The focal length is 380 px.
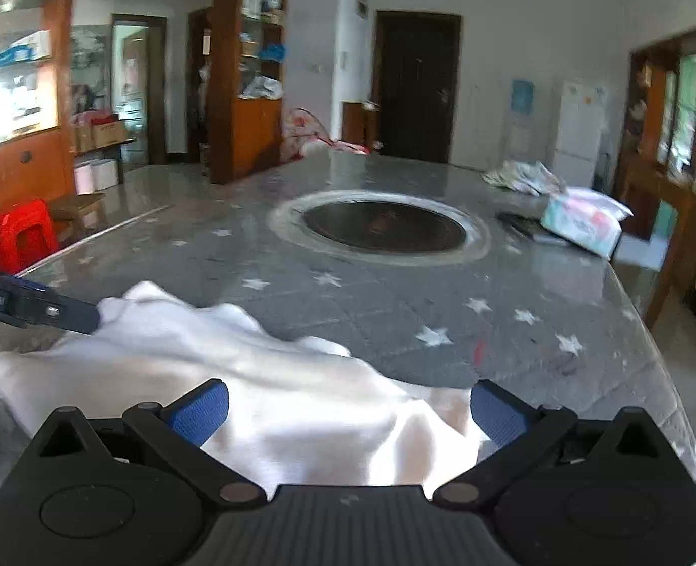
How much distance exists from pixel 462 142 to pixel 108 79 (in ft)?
14.48

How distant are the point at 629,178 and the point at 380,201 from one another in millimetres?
1920

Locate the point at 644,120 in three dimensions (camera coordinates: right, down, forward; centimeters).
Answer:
(307.5, -171.1, 269.4)

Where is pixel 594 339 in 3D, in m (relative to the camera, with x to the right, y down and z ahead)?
(0.226, 0.050, 0.286)

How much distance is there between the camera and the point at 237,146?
3262 mm

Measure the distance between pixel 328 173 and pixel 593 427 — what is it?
30.74 inches

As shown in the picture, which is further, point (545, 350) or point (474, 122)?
point (474, 122)

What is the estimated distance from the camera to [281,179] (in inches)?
28.77

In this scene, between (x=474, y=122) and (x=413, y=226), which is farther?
(x=474, y=122)

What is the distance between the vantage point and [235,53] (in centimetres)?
280.4

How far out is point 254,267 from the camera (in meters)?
0.37

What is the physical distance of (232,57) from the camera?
2825 millimetres

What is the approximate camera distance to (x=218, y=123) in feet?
10.35

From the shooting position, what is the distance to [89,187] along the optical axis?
3.11 m

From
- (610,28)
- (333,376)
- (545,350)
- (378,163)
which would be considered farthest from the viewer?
(610,28)

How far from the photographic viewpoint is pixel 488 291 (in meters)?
0.35

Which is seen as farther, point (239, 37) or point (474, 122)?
point (474, 122)

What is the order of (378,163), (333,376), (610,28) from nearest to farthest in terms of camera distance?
(333,376) → (378,163) → (610,28)

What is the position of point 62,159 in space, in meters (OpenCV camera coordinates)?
(-1.640, -0.720, 1.597)

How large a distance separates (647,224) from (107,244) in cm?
422.3

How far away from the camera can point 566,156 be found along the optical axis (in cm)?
327.5

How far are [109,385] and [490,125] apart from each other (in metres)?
4.50

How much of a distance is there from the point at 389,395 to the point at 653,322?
1785 mm
